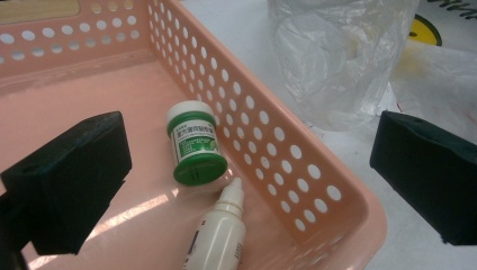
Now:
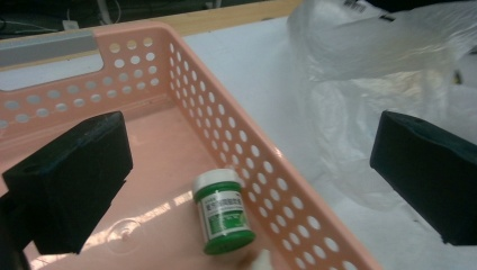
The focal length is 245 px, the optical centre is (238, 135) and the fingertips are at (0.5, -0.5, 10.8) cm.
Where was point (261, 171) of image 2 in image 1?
[241, 107]
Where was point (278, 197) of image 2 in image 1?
[257, 129]
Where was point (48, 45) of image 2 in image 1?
out of view
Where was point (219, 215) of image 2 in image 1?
[189, 139]
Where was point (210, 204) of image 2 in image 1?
[181, 131]
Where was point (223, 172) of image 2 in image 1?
[196, 104]
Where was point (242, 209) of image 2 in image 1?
[214, 138]
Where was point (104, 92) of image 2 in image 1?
[82, 40]
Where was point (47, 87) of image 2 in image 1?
[20, 26]
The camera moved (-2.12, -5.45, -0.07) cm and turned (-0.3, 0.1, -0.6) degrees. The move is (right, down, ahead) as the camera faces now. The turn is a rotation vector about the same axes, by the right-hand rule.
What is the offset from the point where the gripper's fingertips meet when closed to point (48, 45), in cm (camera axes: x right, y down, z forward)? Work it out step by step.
Match in image 1: out of view, so can't triangulate
Depth by eye ≈ 19.0 cm
Right of the camera ≈ -14.9 cm
Down from the camera ≈ -7.1 cm
From the fingertips = (right, down, depth) − fingertips = (-14.9, -7.1, 19.0) − (0.5, -0.5, 10.8) = (-15.4, -6.6, 8.2) cm
If I closed now, would that point be between the fingertips? no
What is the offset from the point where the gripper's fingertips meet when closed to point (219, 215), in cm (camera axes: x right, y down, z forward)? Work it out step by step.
Match in image 1: (189, 139)
Lens distortion: small
Without the rotation = (189, 139) rotated by (0.3, -0.1, 0.6) degrees = (189, 137)
Shift in y = 137 − 215 = -78 px
Pixels from centre = 137 − 135 = 2 px
Depth = (focal length × move down − pixels from centre × move ahead) / shift = (245 × (-5.45) − 2 × (-0.07)) / (-78) = (-1335.25 − (-0.14)) / (-78) = -1335.11 / (-78) = 17.1 cm
Right of the camera = (x − centre x) × depth / focal length = (219 − 238) × 17.1 / 245 = -1.3 cm
Down from the camera = (y − centre y) × depth / focal length = (215 − 135) × 17.1 / 245 = 5.6 cm
From the fingertips = (right, down, depth) − fingertips = (-1.3, 5.6, 17.1) − (0.5, -0.5, 10.8) = (-1.8, 6.1, 6.3) cm
If I closed now, would that point be between the fingertips? no
